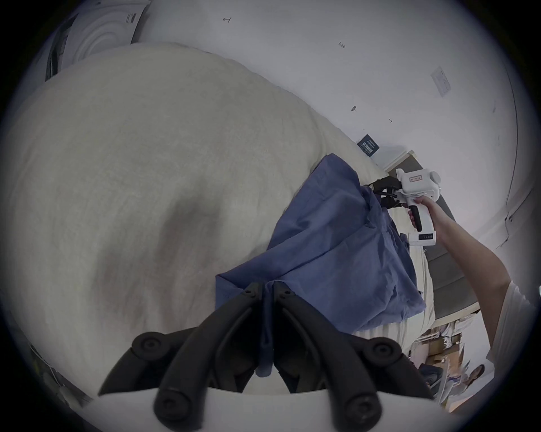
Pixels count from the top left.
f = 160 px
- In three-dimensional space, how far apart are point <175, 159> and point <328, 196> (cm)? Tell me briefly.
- Straight line: 23.0 centimeters.
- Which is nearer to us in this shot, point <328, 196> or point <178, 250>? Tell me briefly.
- Closer: point <178, 250>
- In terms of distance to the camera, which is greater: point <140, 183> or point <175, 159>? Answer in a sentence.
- Point <175, 159> is further away.
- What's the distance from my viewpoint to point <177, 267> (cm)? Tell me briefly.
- Approximately 10.5 centimeters.
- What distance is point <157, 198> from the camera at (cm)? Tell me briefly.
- 11.8 centimeters, roughly.
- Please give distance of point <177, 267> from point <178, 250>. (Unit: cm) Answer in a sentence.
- The distance is about 1.3 centimeters.
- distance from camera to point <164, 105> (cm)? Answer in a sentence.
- The camera is 16.9 centimeters from point <164, 105>.
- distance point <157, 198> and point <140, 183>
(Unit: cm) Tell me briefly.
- About 2.5 centimeters apart.
